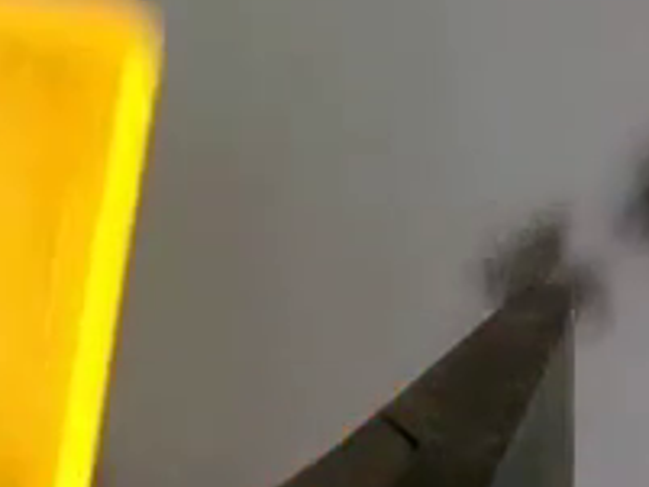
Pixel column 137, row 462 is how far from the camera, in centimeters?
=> 24.0cm
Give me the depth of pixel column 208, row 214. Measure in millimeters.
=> 235mm
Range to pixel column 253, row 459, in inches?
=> 9.5in
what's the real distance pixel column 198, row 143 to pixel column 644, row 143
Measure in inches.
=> 3.9in
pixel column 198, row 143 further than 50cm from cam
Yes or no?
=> no
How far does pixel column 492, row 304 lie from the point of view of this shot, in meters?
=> 0.240m
